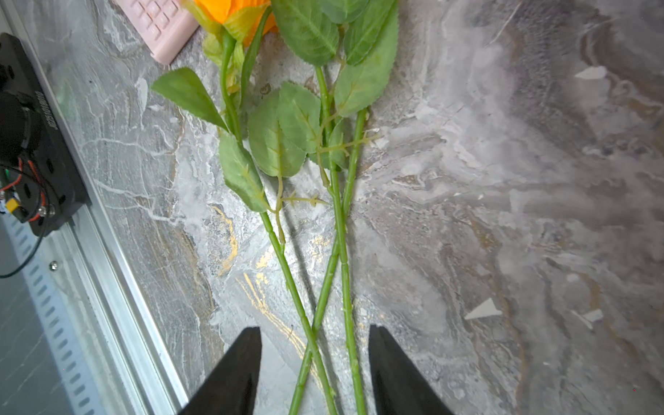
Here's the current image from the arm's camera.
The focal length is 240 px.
### How far away from the viewer does the spot at pixel x=478, y=389 sit?
(1) 4 cm
(2) 15 cm
(3) 10 cm
(4) 6 cm
(2)

### How far away from the viewer does the spot at pixel x=553, y=97 sit?
(1) 14 cm
(2) 7 cm
(1)

### How far away from the viewer does the spot at pixel x=233, y=152 sit?
(1) 15 cm
(2) 28 cm
(1)

### How far away from the viewer does the spot at pixel x=559, y=325 sit?
(1) 9 cm
(2) 14 cm
(2)

### How far away from the viewer does the spot at pixel x=274, y=325 sit?
(1) 18 cm
(2) 36 cm
(3) 9 cm
(4) 75 cm
(1)

### How far away from the viewer does the spot at pixel x=438, y=174 sit?
(1) 15 cm
(2) 8 cm
(3) 53 cm
(4) 28 cm
(1)

### How far from the camera would you say the spot at pixel x=251, y=258 is?
(1) 39 cm
(2) 18 cm
(2)

